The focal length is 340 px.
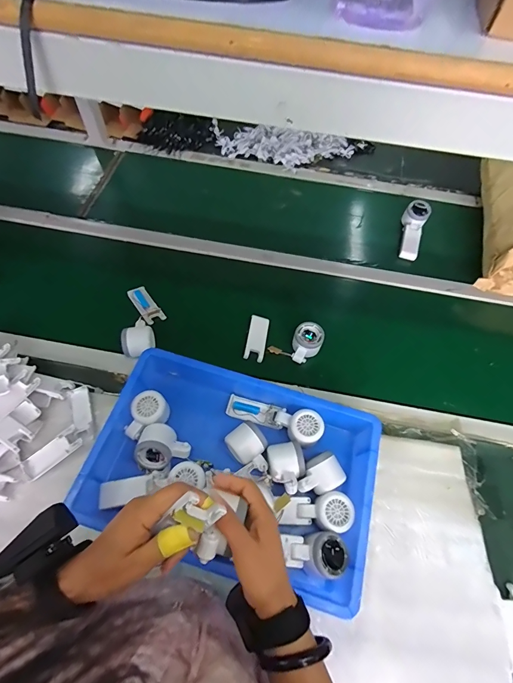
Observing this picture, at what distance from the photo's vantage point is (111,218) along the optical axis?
0.926 metres

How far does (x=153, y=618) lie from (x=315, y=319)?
623 millimetres

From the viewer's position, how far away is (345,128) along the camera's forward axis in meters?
0.263

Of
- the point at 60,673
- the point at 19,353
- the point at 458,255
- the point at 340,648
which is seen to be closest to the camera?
the point at 60,673

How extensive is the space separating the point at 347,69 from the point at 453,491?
624 mm

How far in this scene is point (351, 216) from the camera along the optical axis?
100.8 centimetres

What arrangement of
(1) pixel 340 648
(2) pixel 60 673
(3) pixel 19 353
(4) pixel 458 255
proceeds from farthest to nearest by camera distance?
(4) pixel 458 255 → (3) pixel 19 353 → (1) pixel 340 648 → (2) pixel 60 673

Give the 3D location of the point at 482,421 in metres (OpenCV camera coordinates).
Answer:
(0.435, 0.153, 0.663)

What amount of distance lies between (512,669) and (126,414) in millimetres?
673

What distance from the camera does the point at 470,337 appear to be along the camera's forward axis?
0.765 meters

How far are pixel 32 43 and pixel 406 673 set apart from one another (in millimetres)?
805

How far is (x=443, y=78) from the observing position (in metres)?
0.226

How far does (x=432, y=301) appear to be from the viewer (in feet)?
2.639

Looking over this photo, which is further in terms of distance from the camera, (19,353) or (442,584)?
(19,353)

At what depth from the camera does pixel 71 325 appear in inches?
40.01

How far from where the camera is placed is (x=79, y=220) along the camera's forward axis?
0.860 m

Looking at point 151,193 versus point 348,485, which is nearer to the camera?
point 348,485

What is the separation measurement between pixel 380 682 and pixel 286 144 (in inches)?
46.28

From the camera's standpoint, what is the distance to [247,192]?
981 mm

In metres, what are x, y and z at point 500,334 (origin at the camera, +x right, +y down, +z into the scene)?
(0.547, -0.017, 0.773)

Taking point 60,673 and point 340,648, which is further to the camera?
point 340,648

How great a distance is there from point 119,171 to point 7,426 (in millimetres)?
736

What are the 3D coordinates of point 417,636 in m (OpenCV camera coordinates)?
(0.233, 0.426, 0.498)
